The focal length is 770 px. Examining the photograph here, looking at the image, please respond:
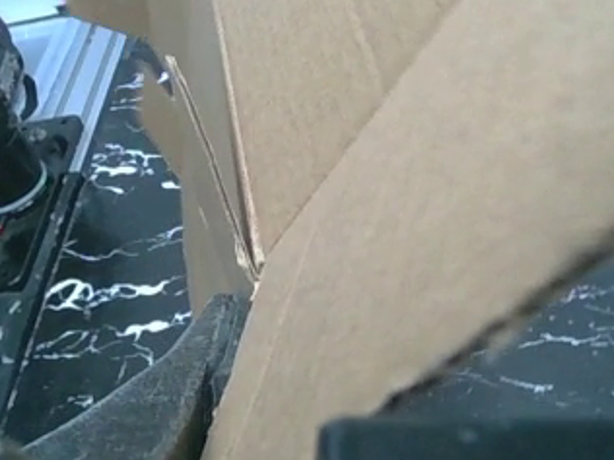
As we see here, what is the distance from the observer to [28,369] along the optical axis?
1.631 feet

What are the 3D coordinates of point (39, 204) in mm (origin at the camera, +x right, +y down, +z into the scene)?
(-213, -20, 606)

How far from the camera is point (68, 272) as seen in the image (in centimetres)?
55.2

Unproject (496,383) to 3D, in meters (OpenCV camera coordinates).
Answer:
(0.103, 0.084, 0.418)

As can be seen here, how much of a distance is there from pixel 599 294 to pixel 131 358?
0.942 ft

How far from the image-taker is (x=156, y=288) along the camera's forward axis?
20.58 inches

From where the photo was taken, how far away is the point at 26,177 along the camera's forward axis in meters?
0.596

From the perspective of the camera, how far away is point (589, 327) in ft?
1.412

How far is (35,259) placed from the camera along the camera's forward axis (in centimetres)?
57.1

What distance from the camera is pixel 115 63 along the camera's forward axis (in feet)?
2.450

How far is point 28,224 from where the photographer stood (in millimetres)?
594

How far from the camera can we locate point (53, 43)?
80.4cm

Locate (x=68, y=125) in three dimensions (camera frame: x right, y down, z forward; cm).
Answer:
(-21.2, -9.3, 67.7)
